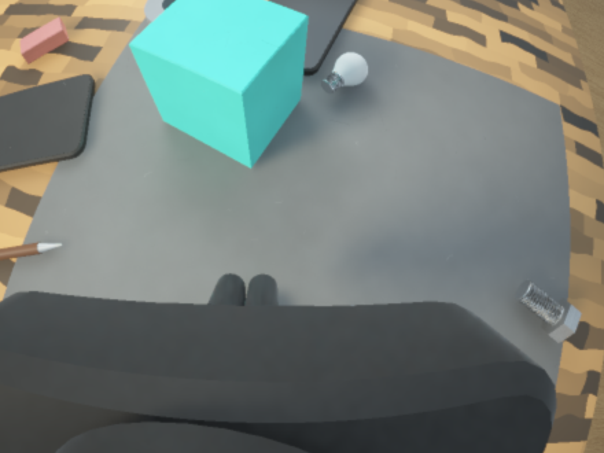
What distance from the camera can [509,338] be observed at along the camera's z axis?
21.5 centimetres

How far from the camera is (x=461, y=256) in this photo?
22.9cm

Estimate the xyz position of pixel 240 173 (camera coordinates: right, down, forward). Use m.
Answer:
(-0.039, -0.034, 0.235)

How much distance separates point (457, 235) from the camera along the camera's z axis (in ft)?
0.764

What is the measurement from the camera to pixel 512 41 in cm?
29.9

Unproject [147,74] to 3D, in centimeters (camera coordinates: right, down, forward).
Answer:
(-8.9, -8.7, 19.0)

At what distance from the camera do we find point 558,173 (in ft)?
0.836

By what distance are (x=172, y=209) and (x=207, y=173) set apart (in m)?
0.033

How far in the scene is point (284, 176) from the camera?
0.237 meters

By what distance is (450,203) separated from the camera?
9.42 inches

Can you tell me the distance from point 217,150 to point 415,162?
13.5 cm

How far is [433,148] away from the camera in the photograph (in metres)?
0.251
